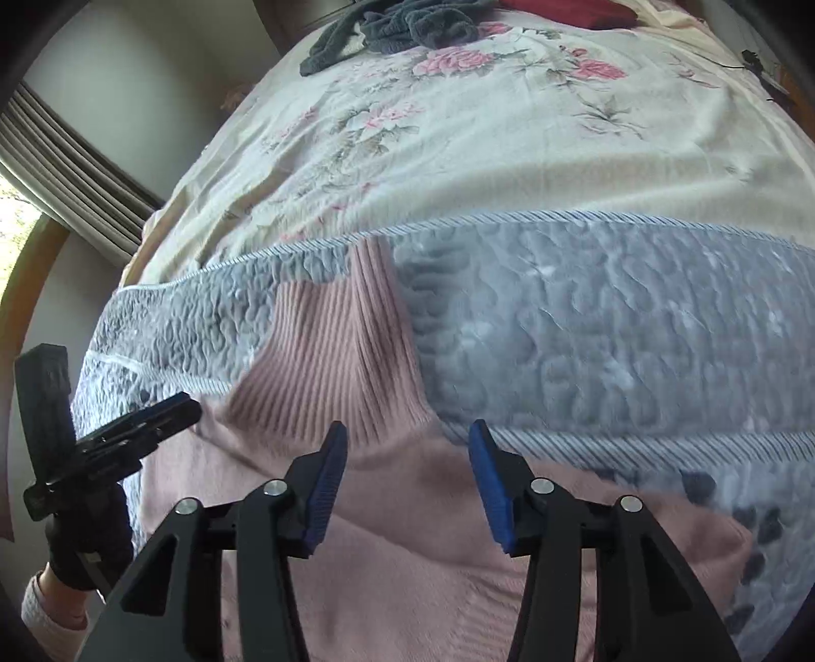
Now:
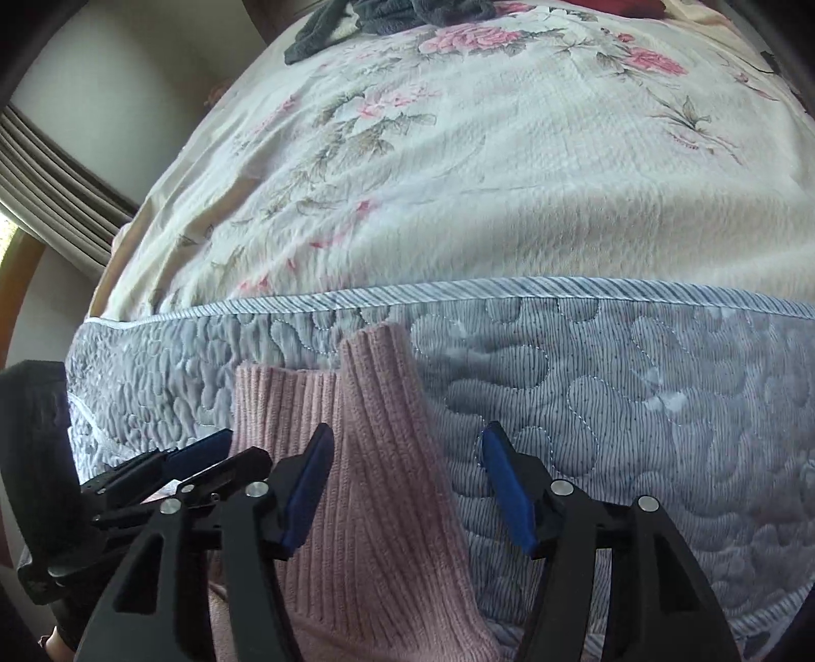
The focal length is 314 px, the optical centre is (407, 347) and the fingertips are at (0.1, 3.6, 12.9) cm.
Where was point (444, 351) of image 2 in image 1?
[410, 259]
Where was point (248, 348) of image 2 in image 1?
[286, 275]
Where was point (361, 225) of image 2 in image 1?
[366, 196]
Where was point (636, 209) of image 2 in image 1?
[527, 174]
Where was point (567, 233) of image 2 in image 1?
[484, 192]
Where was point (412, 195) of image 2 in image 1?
[397, 178]
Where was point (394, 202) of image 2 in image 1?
[385, 182]
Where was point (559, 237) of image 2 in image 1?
[479, 195]
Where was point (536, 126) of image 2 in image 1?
[483, 131]
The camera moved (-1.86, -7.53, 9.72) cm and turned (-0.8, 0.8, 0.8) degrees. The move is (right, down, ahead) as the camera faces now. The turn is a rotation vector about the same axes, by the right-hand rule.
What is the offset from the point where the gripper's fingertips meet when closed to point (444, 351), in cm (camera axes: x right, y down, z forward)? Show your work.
Same point in image 1: (410, 259)
Lens distortion: small
With the camera's turn undone = (410, 259) rotated by (0.8, -0.8, -0.8) degrees = (404, 254)
Shift in y = 254 − 351 = -97 px
Pixels from centre = 254 − 347 = -93 px
Depth = (focal length × move down − pixels from centre × move ahead) / shift = (314 × (-7.53) − (-93) × 9.72) / (-97) = (-2364.42 − (-903.96)) / (-97) = -1460.46 / (-97) = 15.1 cm
Right of the camera = (x − centre x) × depth / focal length = (444 − 407) × 15.1 / 314 = 1.8 cm
Down from the camera = (y − centre y) × depth / focal length = (351 − 347) × 15.1 / 314 = 0.2 cm
Offset = (right, down, depth) − fingertips = (1.8, 0.2, 15.1) − (0.1, 3.6, 12.9) = (1.7, -3.4, 2.2) cm
Between the fingers? no
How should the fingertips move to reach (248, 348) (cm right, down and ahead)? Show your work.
Same point in image 1: (286, 275)
Lens distortion: too large to triangulate
Depth ≈ 19.4 cm
Right of the camera ≈ -10.9 cm
Down from the camera ≈ 0.1 cm
Offset = (right, down, depth) − fingertips = (-10.9, 0.1, 19.4) − (0.1, 3.6, 12.9) = (-11.0, -3.5, 6.5) cm
Between the fingers? no
